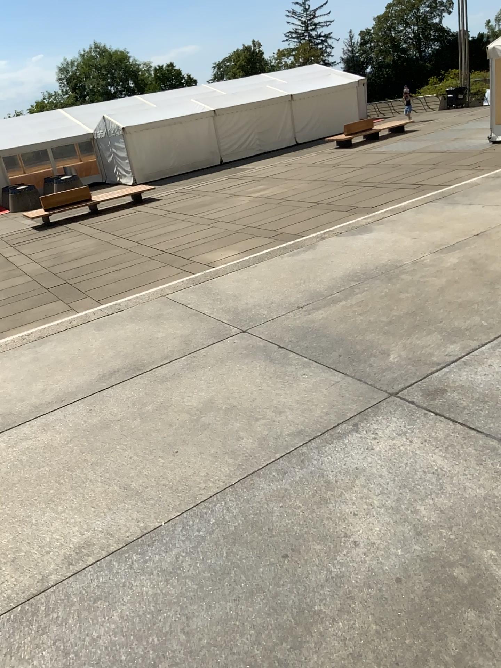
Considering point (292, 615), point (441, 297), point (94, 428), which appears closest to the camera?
point (292, 615)

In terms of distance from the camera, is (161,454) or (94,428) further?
(94,428)

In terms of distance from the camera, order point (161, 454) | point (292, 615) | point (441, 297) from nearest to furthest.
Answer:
point (292, 615) → point (161, 454) → point (441, 297)

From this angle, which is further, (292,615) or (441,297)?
(441,297)

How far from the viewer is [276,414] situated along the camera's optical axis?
8.95 ft

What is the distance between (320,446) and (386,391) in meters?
0.51

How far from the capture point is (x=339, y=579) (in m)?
1.74

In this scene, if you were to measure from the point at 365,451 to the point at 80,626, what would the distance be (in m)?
1.25

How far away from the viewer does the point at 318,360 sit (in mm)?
3152

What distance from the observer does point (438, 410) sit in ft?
8.20

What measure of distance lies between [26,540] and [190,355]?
1652 millimetres

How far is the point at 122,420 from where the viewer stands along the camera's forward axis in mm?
2965

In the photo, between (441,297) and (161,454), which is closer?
(161,454)

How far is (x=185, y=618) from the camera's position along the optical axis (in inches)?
67.2

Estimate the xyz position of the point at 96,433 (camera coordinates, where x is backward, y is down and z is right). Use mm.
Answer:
(-2875, 556, -798)

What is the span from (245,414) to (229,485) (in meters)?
0.55

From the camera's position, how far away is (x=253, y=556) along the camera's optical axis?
6.22 ft

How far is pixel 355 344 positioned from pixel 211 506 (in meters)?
1.43

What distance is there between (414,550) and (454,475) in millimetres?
417

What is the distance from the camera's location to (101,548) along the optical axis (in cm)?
207

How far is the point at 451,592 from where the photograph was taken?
1634 mm

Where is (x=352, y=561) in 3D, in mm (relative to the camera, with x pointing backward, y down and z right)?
(-1799, 766, 337)

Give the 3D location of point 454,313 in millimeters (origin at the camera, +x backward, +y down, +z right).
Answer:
(-3381, -83, 1259)
